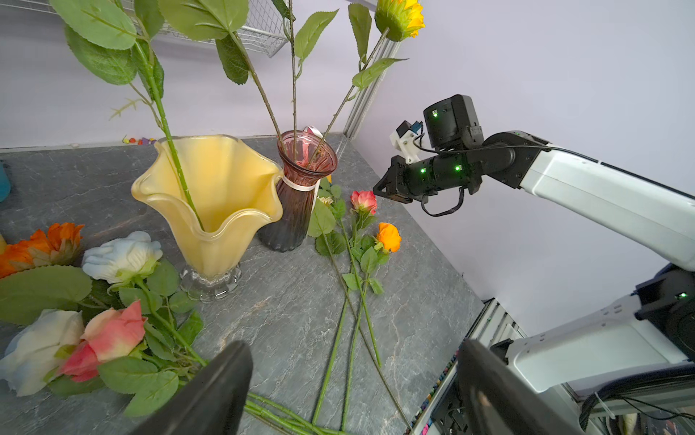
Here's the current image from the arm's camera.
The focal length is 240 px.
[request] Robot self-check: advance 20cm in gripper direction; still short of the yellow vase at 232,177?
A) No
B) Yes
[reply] B
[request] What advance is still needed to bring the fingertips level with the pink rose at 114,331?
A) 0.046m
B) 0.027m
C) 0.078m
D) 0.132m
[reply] D
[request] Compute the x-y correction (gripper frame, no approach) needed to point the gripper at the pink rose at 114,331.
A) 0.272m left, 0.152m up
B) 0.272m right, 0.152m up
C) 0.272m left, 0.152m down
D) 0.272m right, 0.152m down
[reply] C
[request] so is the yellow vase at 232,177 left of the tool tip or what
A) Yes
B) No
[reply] A
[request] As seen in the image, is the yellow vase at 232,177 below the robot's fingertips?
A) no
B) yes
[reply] A
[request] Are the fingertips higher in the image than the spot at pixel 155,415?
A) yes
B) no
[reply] A
